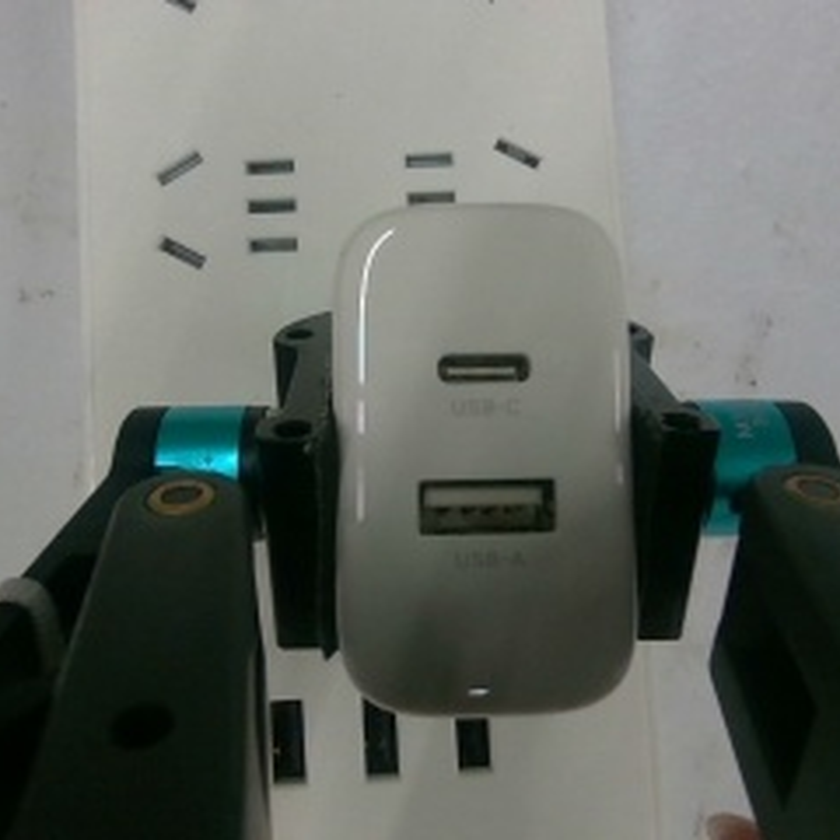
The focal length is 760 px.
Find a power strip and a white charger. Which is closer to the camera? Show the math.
Power strip: at (285, 117), depth ≈ 12.0 cm
White charger: at (481, 323), depth ≈ 8.8 cm
Comparison: 8.8 < 12.0
Closer: white charger
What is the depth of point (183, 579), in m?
0.07
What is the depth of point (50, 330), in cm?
14.7
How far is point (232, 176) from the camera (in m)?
0.12
